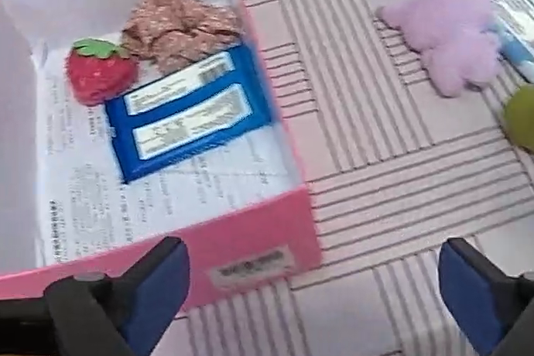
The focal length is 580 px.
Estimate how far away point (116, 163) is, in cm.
43.8
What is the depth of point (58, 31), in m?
0.502
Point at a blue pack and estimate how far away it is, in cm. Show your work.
Position in the image: (186, 114)
Opposite edges: (112, 142), (261, 82)
Size in pixels = sqrt((261 - 112)**2 + (142 - 82)**2) = 161 px
Real size ~ 12.7 cm
Depth = focal length * real size / size in pixels = 580 * 12.7 / 161 = 45.8 cm
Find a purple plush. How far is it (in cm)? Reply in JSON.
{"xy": [444, 22], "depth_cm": 44.9}
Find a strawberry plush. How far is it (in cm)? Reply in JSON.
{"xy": [100, 68], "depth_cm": 46.0}
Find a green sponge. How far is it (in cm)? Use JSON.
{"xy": [530, 114], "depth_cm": 39.2}
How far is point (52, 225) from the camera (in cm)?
40.8
